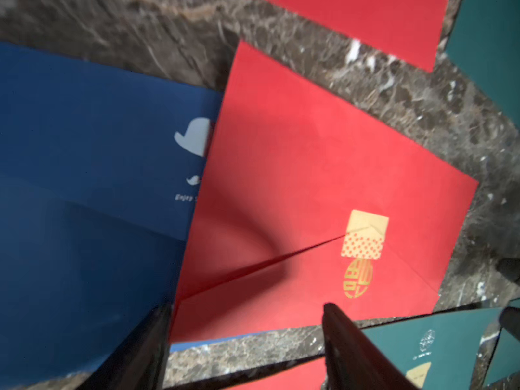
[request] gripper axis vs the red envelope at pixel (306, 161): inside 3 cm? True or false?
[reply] False
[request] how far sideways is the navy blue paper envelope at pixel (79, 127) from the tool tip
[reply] Left: 5.4 cm
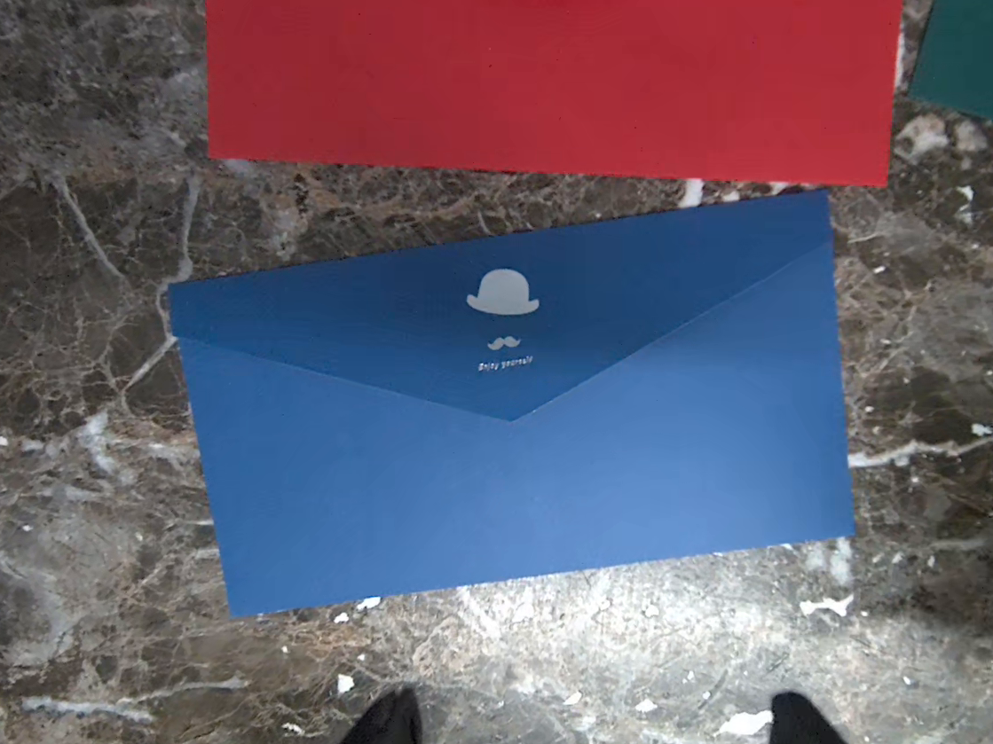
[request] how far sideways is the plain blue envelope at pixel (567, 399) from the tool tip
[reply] Left: 0.4 cm
